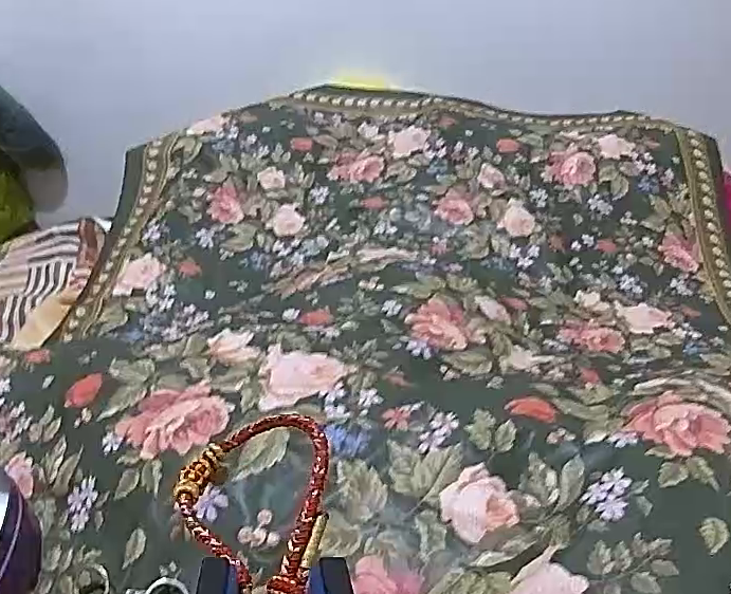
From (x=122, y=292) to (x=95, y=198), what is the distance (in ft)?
4.278

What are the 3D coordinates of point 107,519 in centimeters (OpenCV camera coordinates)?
(-12.8, 10.9, 29.5)

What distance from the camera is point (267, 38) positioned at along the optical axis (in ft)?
4.922

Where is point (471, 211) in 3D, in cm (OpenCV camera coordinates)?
(11.4, -9.3, 69.4)

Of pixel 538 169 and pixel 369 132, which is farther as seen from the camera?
pixel 369 132

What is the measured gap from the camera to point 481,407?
315 millimetres

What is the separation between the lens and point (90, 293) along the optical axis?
2.158 ft

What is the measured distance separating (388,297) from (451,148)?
351 millimetres

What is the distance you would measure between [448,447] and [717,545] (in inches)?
5.12

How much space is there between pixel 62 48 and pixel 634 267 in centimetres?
154.5

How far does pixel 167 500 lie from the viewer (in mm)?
291

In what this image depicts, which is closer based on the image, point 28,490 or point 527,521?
point 527,521

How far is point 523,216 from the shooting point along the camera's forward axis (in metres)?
0.691

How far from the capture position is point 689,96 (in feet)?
4.530

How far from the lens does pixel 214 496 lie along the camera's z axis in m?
0.288

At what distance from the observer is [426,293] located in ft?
1.650

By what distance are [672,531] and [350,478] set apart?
0.144 metres

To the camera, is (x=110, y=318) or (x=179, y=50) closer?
(x=110, y=318)

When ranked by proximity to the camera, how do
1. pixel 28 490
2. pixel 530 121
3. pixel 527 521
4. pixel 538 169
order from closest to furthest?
pixel 527 521 < pixel 28 490 < pixel 538 169 < pixel 530 121

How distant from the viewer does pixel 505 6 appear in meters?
1.372

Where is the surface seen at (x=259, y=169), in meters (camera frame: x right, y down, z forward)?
(-0.123, -0.156, 0.775)

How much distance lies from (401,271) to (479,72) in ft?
3.583

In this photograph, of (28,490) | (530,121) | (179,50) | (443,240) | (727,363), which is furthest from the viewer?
(179,50)
